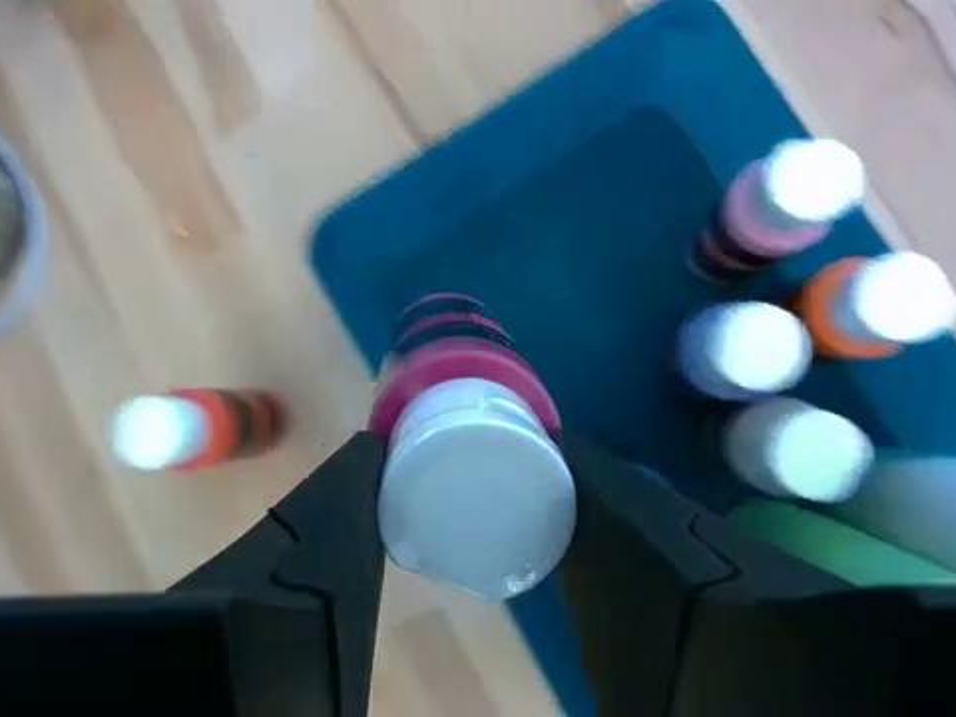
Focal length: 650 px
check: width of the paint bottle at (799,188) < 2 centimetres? no
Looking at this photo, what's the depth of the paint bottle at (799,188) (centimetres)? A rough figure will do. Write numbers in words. twenty centimetres
